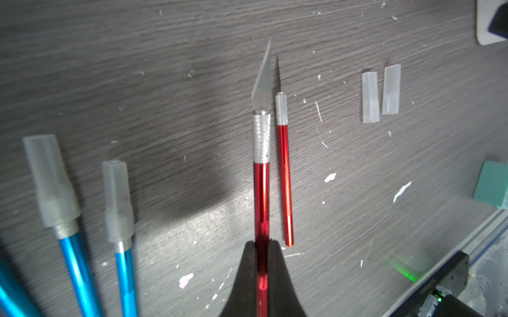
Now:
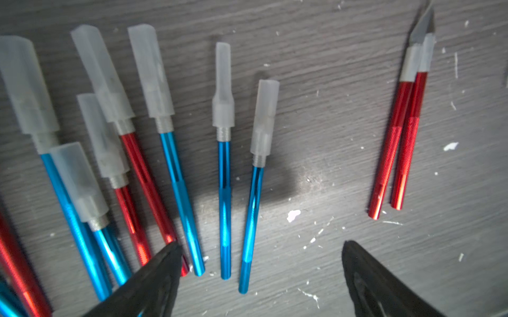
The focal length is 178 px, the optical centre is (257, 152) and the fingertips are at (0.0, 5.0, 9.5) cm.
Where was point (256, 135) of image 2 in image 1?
[108, 221]
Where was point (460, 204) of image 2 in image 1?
[350, 222]
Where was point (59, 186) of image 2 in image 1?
out of view
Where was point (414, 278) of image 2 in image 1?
[326, 295]
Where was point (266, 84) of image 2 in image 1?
[108, 167]
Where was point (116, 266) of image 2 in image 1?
out of view
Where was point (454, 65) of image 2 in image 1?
[316, 111]
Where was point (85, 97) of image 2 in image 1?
out of view
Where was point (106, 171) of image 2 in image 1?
out of view
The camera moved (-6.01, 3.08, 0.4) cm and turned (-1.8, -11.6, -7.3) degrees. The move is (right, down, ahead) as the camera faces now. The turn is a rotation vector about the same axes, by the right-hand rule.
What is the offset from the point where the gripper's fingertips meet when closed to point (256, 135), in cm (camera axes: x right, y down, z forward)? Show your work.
Match in image 1: (108, 221)
Lens distortion: small
Corrected for the turn = (108, 221) rotated by (1.8, 11.6, 7.3) degrees = (156, 191)
Disparity in x = 156 − 256 = -100 px
Pixels from centre = 156 − 257 = -101 px
Depth = (focal length × move right − pixels from centre × move ahead) ÷ disparity = (178 × (-6.01) − (-101) × 0.4) ÷ (-100) = (-1069.78 − (-40.4)) ÷ (-100) = -1029.38 ÷ (-100) = 10.3 cm
Right of the camera = (x − centre x) × depth ÷ focal length = (256 − 257) × 10.3 ÷ 178 = -0.1 cm
Down from the camera = (y − centre y) × depth ÷ focal length = (135 − 152) × 10.3 ÷ 178 = -1.0 cm
From the fingertips = (right, down, depth) − fingertips = (-0.1, -1.0, 10.3) − (0.0, 5.0, 9.5) = (-0.1, -6.0, 0.8) cm
Between the fingers? no
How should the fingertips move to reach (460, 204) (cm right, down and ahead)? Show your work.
Match in image 1: (350, 222)
Lens distortion: small
Corrected for the turn = (350, 222) rotated by (1.8, 11.6, 7.3) degrees = (389, 240)
Disparity in x = 389 − 460 = -71 px
Pixels from centre = 389 − 257 = 132 px
Depth = (focal length × move right − pixels from centre × move ahead) ÷ disparity = (178 × (-6.01) − 132 × 0.4) ÷ (-71) = (-1069.78 − 52.8) ÷ (-71) = -1122.58 ÷ (-71) = 15.8 cm
Right of the camera ≈ 18.1 cm
Down from the camera ≈ 4.4 cm
From the fingertips = (right, down, depth) − fingertips = (18.1, 4.4, 15.8) − (0.0, 5.0, 9.5) = (18.1, -0.6, 6.3) cm
Between the fingers? no
